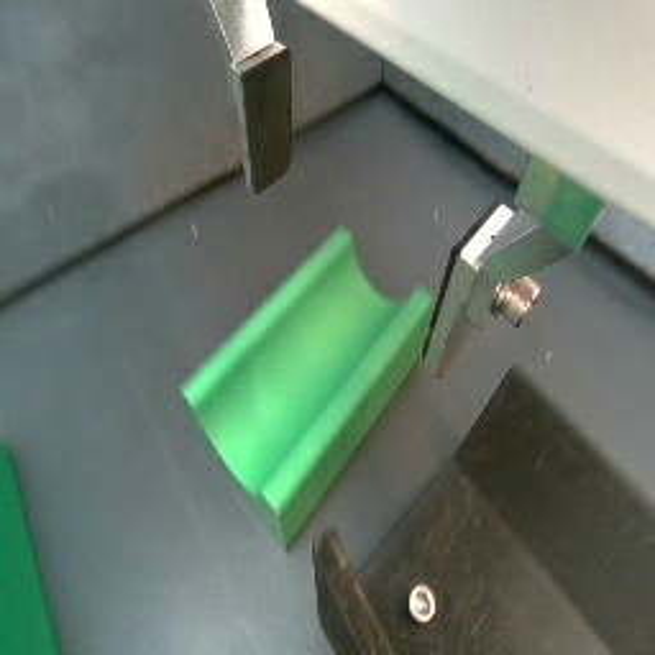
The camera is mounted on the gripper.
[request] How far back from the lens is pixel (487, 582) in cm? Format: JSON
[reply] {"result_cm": 15.4}
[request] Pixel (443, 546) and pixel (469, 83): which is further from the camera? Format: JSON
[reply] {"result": "pixel (443, 546)"}
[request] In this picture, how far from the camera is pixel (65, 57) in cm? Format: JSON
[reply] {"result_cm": 23.4}
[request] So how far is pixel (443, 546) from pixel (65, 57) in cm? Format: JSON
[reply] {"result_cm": 28.3}
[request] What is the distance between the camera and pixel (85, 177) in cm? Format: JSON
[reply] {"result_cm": 24.3}
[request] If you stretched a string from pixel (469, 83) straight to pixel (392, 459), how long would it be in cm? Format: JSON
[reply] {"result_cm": 14.1}
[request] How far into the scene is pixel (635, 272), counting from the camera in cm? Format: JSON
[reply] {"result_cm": 23.0}
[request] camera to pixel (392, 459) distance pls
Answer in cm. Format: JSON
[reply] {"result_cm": 18.6}
